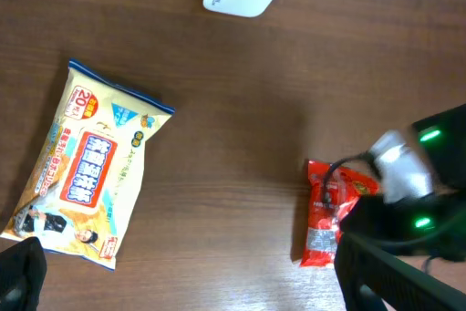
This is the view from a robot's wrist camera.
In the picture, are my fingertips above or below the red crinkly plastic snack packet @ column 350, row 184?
Below
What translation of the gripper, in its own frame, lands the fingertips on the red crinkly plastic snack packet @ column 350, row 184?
Right: 23.9 centimeters, down: 17.2 centimeters and forward: 30.3 centimeters
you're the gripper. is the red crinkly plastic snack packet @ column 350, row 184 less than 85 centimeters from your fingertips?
Yes
